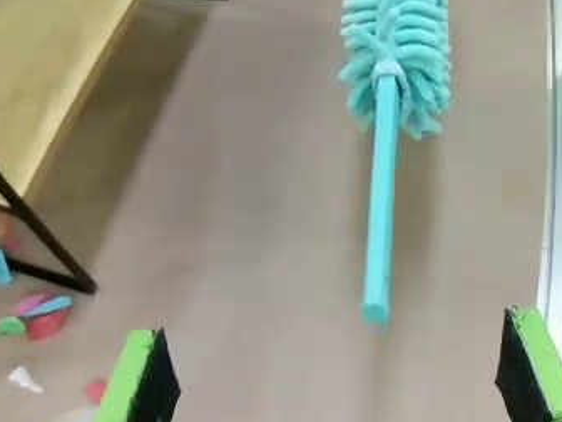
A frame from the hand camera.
The camera is separated from pixel (546, 417) by 10.2 cm.
Straight-line distance, pixel (283, 312) to pixel (116, 340): 15.2 cm.
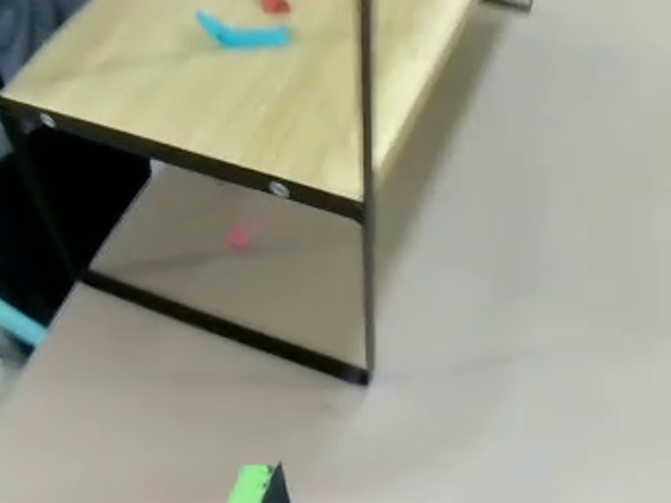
The camera is separated from pixel (26, 410) by 41.0 cm.
Straight-line distance, pixel (544, 324) to pixel (328, 38): 21.7 cm.
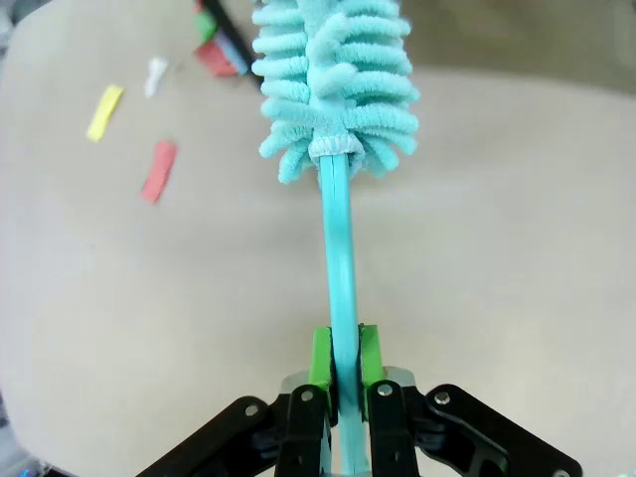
The camera is separated from the teal fluffy duster located at (338, 80) by 11.1 cm.
Straight-line distance, pixel (558, 241) to the teal fluffy duster located at (338, 80): 23.5 cm.
